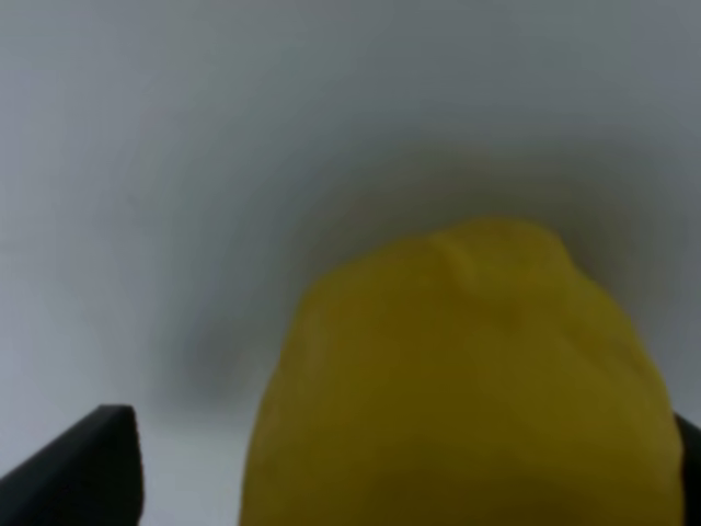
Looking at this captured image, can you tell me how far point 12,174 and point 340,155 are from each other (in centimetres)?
5.9

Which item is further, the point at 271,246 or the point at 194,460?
the point at 194,460

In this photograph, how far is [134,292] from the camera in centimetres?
13.3

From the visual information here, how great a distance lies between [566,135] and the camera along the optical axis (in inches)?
4.65

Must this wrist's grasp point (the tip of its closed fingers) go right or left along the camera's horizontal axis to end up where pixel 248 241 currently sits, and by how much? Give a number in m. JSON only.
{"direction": "left", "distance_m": 0.023}

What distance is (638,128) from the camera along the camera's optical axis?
0.118 metres

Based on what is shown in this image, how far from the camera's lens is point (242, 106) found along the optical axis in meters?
0.115

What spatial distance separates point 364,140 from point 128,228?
0.047 metres

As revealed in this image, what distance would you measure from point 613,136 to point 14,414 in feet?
0.443

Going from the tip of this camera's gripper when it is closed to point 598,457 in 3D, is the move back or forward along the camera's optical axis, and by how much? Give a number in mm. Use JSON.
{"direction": "back", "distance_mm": 36}

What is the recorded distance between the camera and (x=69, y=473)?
0.091 metres

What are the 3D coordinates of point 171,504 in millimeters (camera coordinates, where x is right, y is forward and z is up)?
(-43, 161, -57)

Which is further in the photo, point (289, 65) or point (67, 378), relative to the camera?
point (67, 378)

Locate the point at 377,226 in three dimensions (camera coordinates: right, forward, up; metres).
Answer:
(0.005, 0.126, 0.007)

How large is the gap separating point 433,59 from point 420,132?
0.012 meters

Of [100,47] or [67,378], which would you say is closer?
[100,47]

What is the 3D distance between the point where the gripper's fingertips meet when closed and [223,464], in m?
0.050

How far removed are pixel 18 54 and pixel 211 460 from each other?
93 millimetres

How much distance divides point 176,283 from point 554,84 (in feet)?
0.259

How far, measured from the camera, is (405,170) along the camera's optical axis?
0.121m

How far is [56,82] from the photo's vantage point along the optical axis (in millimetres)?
114

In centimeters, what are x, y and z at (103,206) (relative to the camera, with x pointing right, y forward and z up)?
(-4.6, 12.4, 1.1)

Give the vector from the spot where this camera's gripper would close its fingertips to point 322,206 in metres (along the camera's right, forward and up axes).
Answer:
(-0.008, 0.004, 0.041)

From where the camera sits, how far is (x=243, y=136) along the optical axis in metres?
0.118

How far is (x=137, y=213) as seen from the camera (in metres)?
0.125
